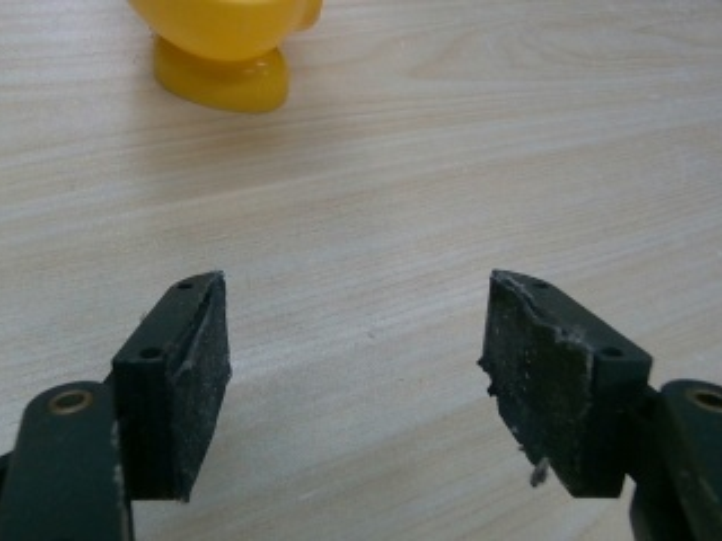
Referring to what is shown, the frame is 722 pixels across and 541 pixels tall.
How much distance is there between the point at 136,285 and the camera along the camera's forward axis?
145 millimetres

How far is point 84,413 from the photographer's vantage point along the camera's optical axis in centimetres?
6.2

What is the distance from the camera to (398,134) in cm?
20.3

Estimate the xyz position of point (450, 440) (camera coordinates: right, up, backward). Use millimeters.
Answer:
(26, -50, -146)

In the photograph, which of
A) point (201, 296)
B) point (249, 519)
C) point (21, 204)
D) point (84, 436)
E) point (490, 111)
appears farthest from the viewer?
point (490, 111)

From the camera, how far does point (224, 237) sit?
0.527ft

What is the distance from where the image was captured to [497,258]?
0.608 feet

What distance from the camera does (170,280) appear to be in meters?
0.148

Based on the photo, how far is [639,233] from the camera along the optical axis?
209 millimetres

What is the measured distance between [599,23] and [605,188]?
0.436ft

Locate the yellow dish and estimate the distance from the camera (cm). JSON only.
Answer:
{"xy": [224, 43], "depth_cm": 15.4}

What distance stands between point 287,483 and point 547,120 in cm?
19.4

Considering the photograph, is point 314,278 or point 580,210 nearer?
point 314,278

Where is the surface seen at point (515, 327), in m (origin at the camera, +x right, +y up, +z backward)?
(0.028, -0.011, -0.094)

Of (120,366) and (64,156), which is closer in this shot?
(120,366)

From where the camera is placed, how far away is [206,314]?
0.282ft

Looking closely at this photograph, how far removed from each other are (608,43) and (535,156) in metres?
0.116
